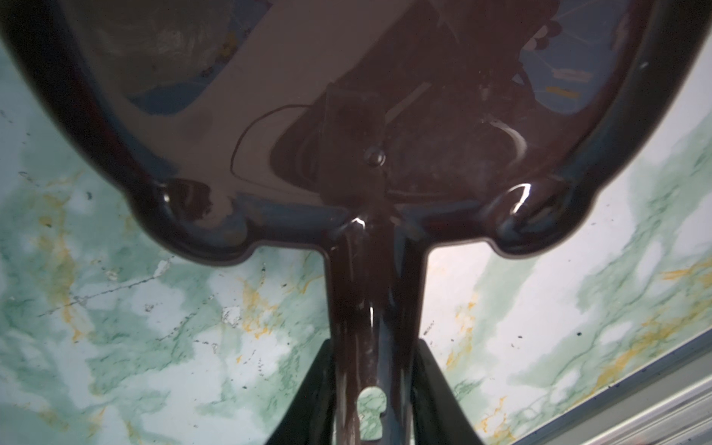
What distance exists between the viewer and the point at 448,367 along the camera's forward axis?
145 mm

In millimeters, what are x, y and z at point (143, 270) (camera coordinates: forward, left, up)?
(118, 91, -19)

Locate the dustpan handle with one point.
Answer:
(371, 295)

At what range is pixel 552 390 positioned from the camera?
15.5 cm

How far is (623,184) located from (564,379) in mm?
117

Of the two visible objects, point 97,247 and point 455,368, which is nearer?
point 97,247

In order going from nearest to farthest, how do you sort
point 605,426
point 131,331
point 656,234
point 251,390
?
1. point 656,234
2. point 131,331
3. point 251,390
4. point 605,426

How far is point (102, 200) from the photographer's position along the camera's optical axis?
104 millimetres

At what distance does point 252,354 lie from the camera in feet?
0.46

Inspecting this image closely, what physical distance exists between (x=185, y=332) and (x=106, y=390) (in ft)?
0.21

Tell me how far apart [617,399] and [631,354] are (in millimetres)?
66

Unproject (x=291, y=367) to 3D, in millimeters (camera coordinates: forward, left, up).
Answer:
(145, 34, -73)

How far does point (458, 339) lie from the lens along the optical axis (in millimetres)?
136

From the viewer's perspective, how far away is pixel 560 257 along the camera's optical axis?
0.11 meters

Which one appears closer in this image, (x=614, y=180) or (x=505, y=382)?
(x=614, y=180)

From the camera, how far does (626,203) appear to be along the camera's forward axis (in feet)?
0.33

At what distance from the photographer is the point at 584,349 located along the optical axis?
0.14 m

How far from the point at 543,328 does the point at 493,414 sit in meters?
0.07
